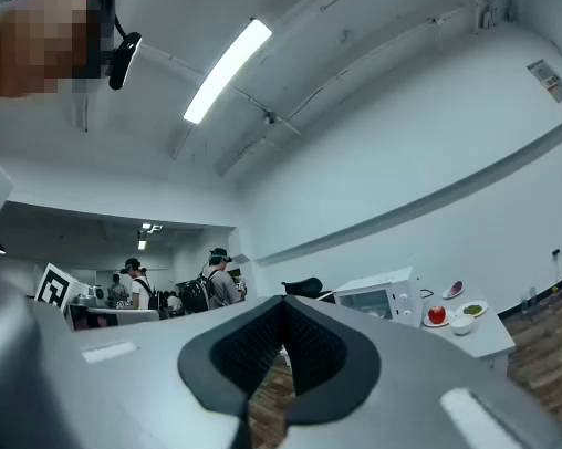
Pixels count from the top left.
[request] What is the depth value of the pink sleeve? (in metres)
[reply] There isn't a pink sleeve in this view.
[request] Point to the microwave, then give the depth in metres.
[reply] (382, 294), 0.91 meters
